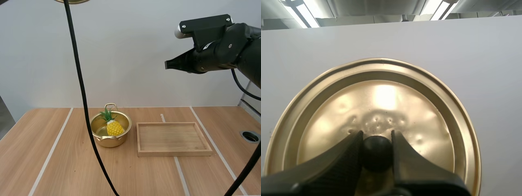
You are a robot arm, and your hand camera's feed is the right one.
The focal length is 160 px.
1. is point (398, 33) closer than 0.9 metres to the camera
yes
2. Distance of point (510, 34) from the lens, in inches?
17.0 inches
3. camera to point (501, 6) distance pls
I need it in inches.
51.8 inches
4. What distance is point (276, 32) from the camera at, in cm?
36.7 centimetres
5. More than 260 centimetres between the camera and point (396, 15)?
no
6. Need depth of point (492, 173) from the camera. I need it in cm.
42.2 centimetres
